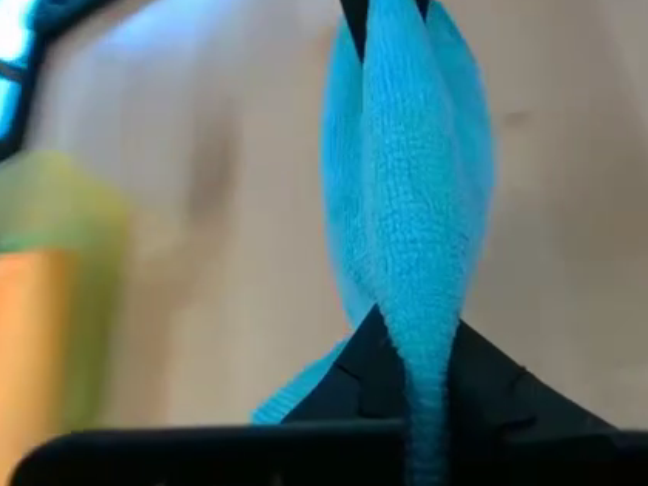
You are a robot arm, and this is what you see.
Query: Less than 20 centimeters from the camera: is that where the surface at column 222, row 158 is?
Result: no
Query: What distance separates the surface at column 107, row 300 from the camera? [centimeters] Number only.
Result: 36.1
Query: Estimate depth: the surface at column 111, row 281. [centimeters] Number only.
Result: 36.8
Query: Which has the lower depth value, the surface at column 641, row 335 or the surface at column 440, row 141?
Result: surface at column 440, row 141
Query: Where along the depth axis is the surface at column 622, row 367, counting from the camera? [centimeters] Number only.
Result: 18.1
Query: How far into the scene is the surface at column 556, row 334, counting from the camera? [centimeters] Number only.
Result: 19.8
